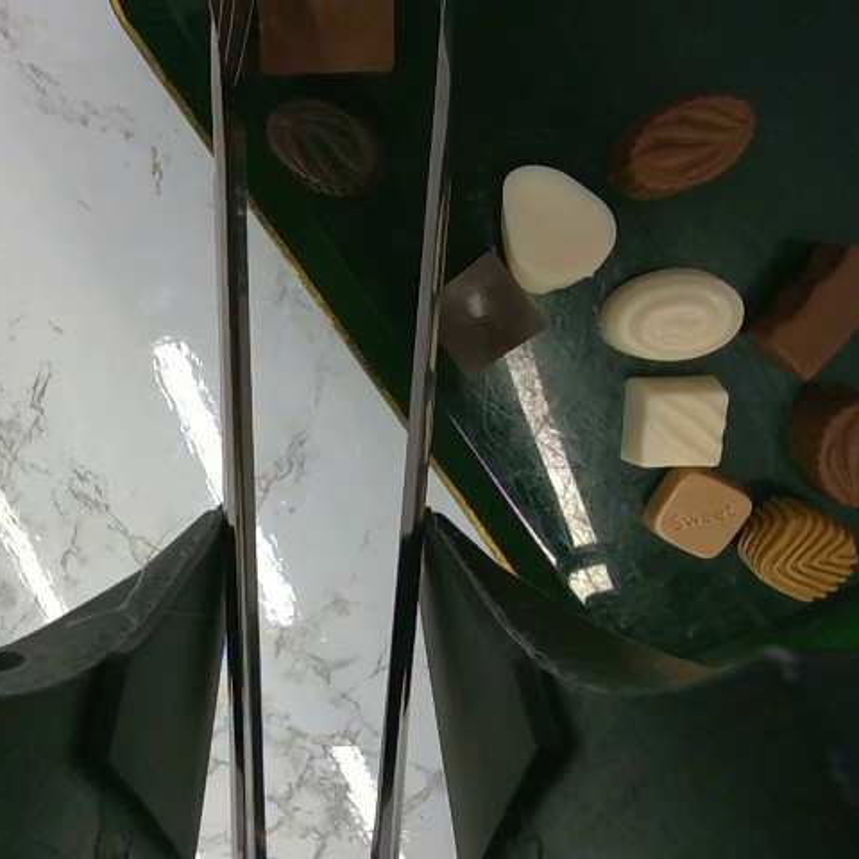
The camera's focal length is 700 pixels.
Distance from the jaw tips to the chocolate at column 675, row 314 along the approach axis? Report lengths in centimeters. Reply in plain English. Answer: 7.1 cm ahead.
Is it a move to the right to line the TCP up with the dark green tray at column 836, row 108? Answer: yes
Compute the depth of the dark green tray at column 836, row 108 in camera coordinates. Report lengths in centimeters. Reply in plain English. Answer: That's 18.9 cm.
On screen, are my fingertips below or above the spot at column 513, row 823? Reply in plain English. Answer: In the frame, the fingertips are above the spot at column 513, row 823.
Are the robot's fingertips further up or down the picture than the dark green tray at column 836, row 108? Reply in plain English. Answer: In the picture, the robot's fingertips appear further down.
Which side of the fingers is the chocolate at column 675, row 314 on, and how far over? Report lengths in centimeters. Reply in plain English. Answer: 9.9 cm right to line up with the chocolate at column 675, row 314.
